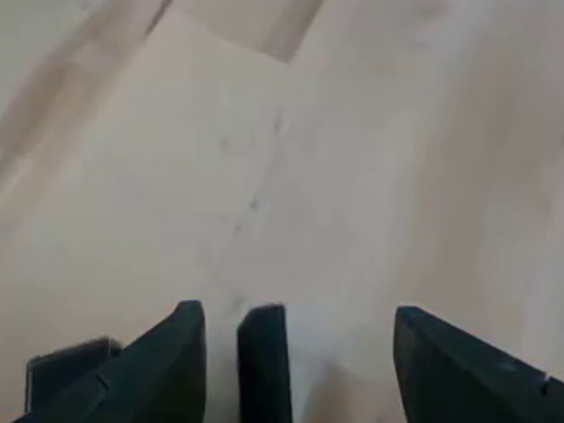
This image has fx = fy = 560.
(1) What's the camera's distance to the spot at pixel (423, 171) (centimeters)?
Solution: 20.2 cm
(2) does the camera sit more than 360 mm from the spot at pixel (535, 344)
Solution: no
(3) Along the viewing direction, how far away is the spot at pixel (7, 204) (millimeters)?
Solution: 168 mm
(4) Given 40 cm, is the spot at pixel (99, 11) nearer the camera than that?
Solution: yes
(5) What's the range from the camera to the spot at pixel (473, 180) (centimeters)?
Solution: 20.4 cm
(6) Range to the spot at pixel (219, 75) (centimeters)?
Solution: 20.3 cm
